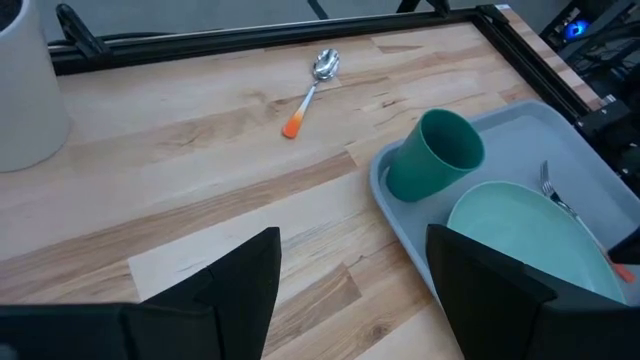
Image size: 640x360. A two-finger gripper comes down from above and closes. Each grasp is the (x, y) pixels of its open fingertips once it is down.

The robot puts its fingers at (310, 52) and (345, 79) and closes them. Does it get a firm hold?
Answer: Yes

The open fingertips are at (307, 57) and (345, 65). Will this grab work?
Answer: Yes

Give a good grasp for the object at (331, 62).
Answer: [[309, 52], [343, 83]]

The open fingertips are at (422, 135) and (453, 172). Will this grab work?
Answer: No

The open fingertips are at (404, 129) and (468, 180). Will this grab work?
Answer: Yes

